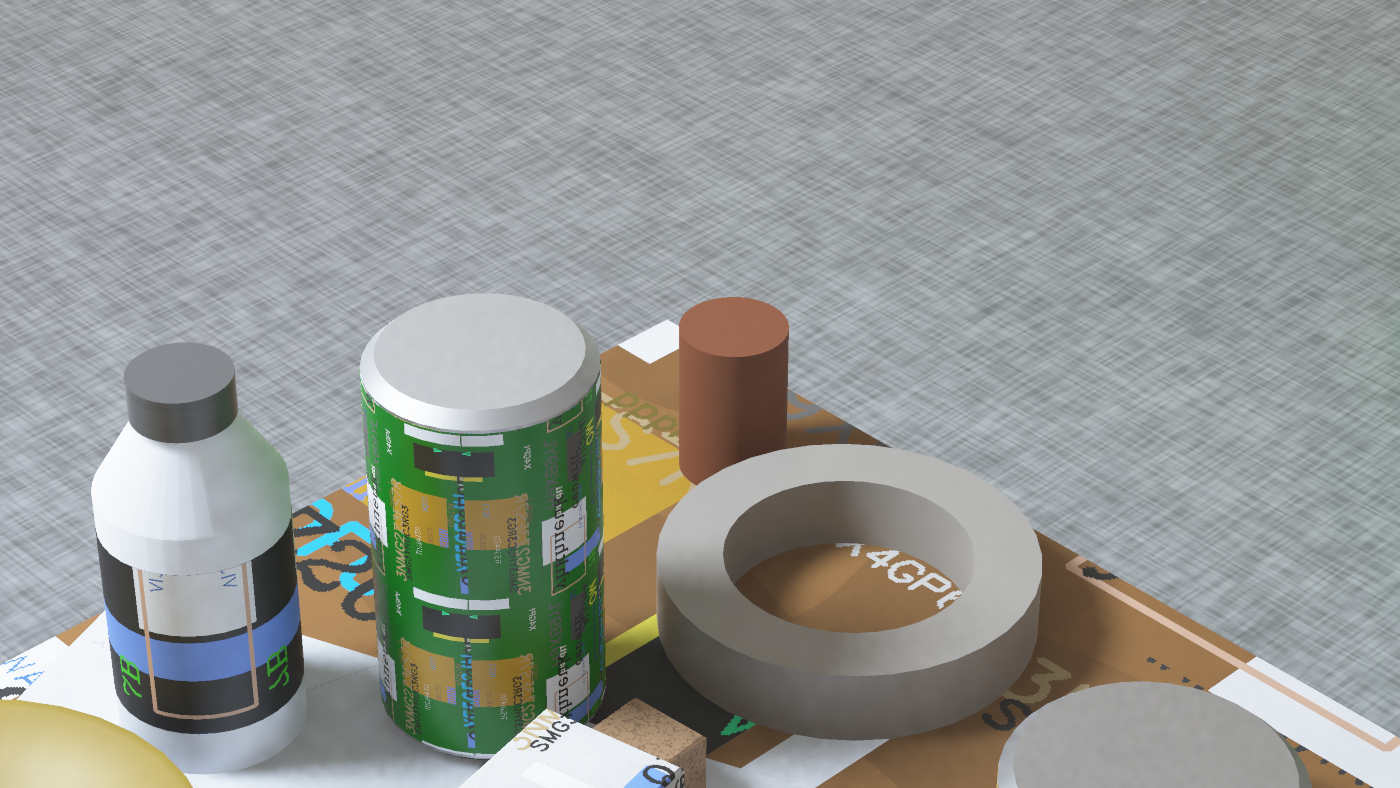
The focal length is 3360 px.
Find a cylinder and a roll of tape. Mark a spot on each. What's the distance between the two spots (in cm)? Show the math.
Cylinder: at (731, 384), depth ≈ 105.2 cm
Roll of tape: at (843, 666), depth ≈ 96.5 cm
Gap across the image ≈ 8.7 cm
Depth gap = 105.2 − 96.5 = 8.7 cm
Straight-line distance = √(gap across the image² + depth gap²) = √(8.7² + 8.7²) = 12.3 cm
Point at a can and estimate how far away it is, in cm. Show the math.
Position in the image: (485, 519)
Edges: (370, 533), (602, 519)
Size in pixels = √((602 − 370)² + (533 − 519)²) = 232 px
Real size ≈ 6.5 cm
Depth = focal length × real size / size in pixels = 3360 × 6.5 / 232 = 94.1 cm
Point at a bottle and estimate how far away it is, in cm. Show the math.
Position in the image: (199, 568)
Edges: (177, 343), (216, 773)
Size in pixels = √((216 − 177)² + (773 − 343)²) = 432 px
Real size ≈ 12.7 cm
Depth = focal length × real size / size in pixels = 3360 × 12.7 / 432 = 98.8 cm
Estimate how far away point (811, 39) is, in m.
2.872
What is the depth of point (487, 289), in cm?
254.0
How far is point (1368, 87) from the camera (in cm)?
280.5
